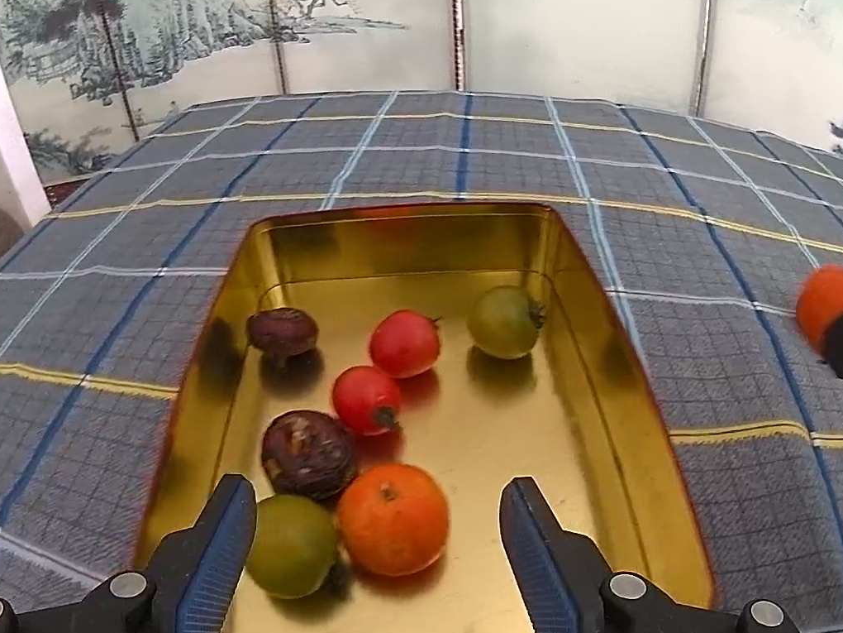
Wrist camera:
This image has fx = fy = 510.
1. Estimate the width of the green tomato located at <507, 316>: is it below 5 cm?
A) Yes B) No
A
2. Vertically in the image, from the grey checked cloth located at <2, 469> to the green tomato located at <507, 316>: up or down?
A) down B) up
B
3. Tell me the move, in the camera's own directions (left/right, up/down, forward/back), that brings the green tomato located at <507, 316> to where the dark wrinkled fruit located at <306, 447> is.
A) right 8.8 cm / down 5.3 cm / back 4.1 cm B) right 8.8 cm / up 5.3 cm / back 4.1 cm C) left 8.8 cm / down 5.3 cm / back 4.1 cm D) left 8.8 cm / up 5.3 cm / back 4.1 cm
C
4. Moving the green tomato located at <507, 316> toward the grey checked cloth located at <2, 469>: is that a move to the left or to the right in this view?
A) right B) left
B
